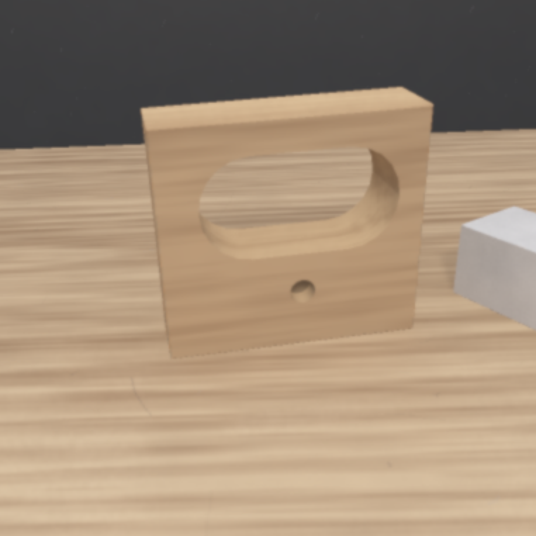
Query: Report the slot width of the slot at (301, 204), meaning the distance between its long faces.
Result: ~1.5 in
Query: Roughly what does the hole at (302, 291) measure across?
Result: ~0.4 in
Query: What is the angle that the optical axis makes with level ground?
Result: ~25 degrees
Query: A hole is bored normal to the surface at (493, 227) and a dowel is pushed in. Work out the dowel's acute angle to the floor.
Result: ~89 degrees
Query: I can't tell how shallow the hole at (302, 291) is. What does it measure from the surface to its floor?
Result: ~0.3 in
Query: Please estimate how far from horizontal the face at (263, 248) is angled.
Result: ~0 degrees
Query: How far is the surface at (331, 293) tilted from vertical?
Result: ~0 degrees
